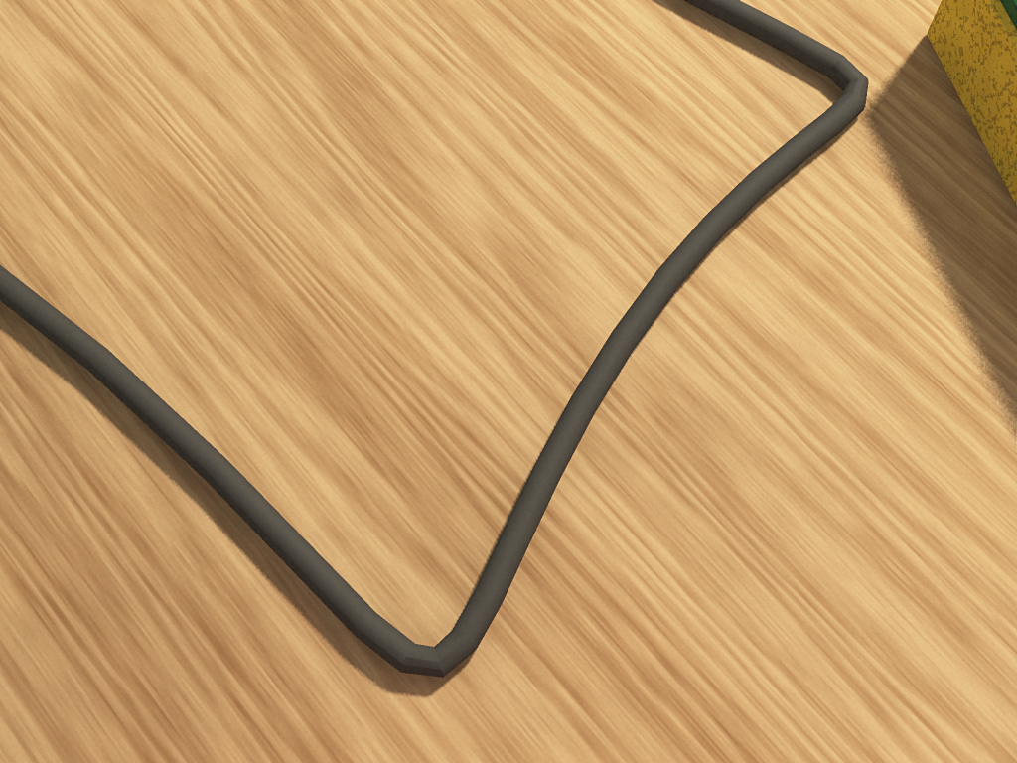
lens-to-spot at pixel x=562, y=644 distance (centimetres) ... 26
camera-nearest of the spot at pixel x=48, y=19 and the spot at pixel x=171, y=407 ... spot at pixel x=171, y=407
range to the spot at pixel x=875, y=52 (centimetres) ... 32
